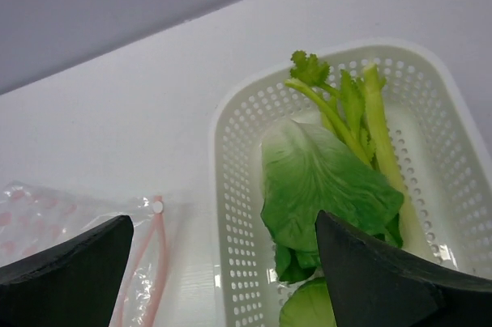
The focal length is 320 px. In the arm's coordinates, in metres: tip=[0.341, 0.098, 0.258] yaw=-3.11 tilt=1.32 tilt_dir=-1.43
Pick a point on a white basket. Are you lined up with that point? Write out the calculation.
White basket: at (444, 160)
Going straight down, the gripper lands at: (299, 269)
Gap right in the picture ≈ 0.143 m
Gap up in the picture ≈ 0.097 m
Picture right, in the arm's axes = (cos(yaw), sin(yaw)) = (cos(-3.11), sin(-3.11)) = (-1.000, -0.032)
Picture up, in the arm's axes = (-sin(yaw), cos(yaw)) = (0.032, -1.000)
Move = gap right × picture right + gap up × picture up = 0.143 × (-1.000, -0.032) + 0.097 × (0.032, -1.000) = (-0.140, -0.102) m
Goal = tip + move = (0.341, 0.098) + (-0.140, -0.102) = (0.201, -0.004) m
Distance to move = √((-0.140)² + (-0.102)²) = 0.173 m
Lined up (within 0.02 m)? 0.173 ≥ 0.02, so no
